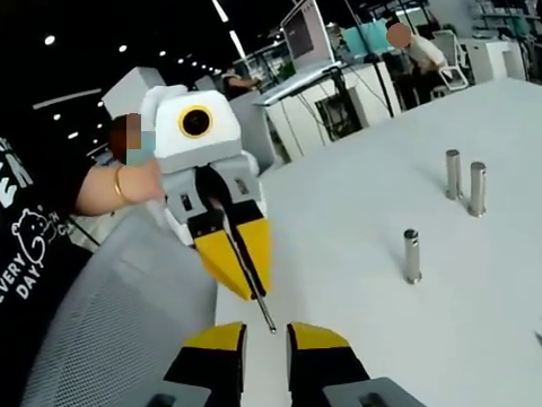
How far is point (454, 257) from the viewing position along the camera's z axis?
7.50 inches

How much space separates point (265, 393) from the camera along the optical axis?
0.166 meters

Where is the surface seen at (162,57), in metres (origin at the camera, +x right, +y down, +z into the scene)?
(-2.060, -2.919, 3.713)

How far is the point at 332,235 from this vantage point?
0.311 m

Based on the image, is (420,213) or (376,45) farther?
(376,45)

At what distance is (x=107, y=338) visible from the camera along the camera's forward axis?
175 millimetres

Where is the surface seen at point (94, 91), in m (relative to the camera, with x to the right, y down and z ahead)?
(-3.159, -2.136, 3.139)

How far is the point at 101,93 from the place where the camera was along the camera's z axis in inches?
132.55

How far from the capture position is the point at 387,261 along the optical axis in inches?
9.22

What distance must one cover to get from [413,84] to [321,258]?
2.637 meters

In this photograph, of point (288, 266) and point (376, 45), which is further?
point (376, 45)

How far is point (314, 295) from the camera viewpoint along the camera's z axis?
0.244 metres

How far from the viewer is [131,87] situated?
10.929ft

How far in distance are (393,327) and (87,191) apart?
449mm

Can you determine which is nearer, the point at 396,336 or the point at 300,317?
the point at 396,336

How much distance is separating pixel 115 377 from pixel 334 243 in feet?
0.979

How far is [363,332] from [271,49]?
552.7 cm

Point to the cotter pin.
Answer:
(258, 295)
